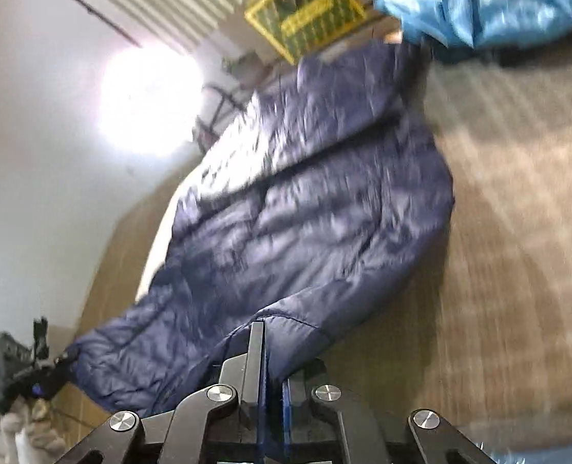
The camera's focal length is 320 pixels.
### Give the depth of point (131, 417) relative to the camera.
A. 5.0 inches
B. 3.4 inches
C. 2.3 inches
C.

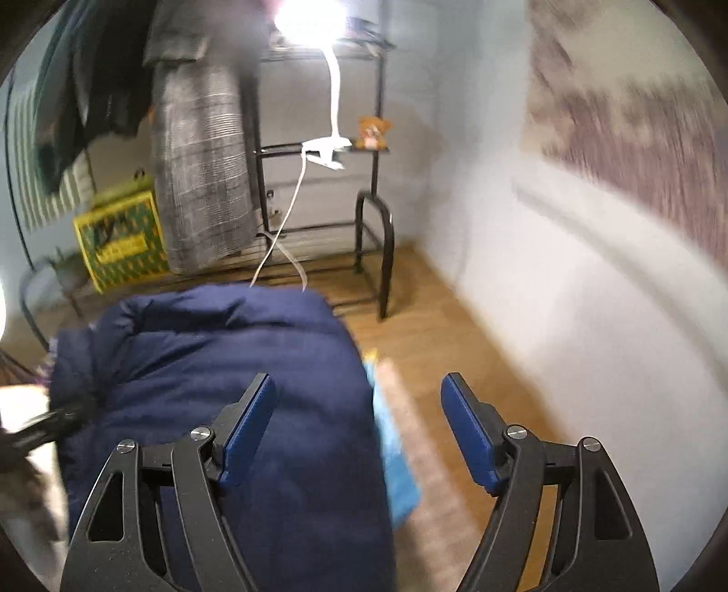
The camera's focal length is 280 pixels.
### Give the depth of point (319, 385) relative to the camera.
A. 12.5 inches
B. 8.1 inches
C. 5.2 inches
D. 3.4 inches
B.

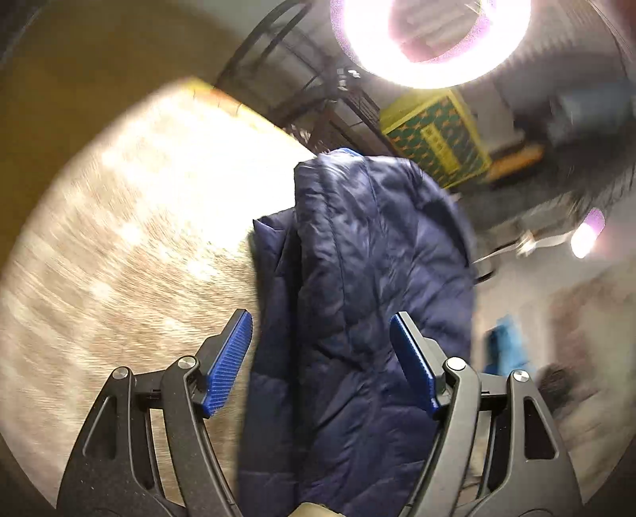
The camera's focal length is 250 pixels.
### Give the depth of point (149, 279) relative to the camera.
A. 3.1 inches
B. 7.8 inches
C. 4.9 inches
C.

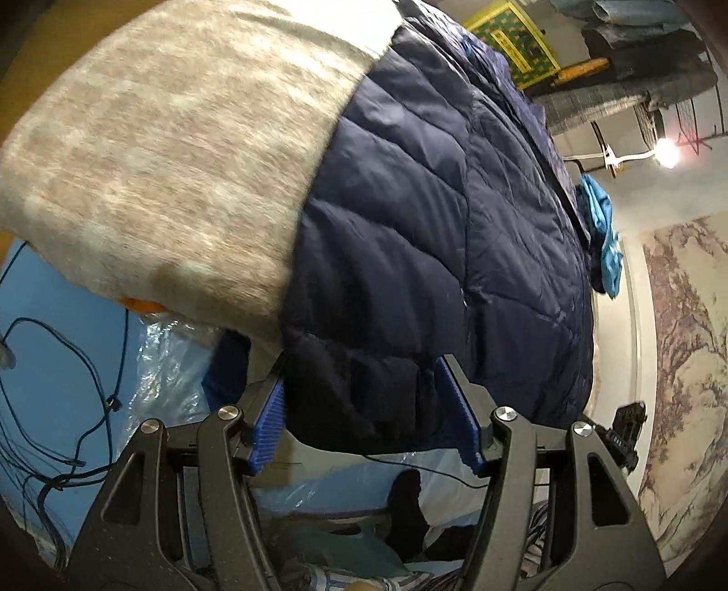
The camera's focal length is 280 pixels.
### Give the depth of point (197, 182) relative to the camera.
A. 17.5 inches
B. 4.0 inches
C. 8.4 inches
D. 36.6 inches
B.

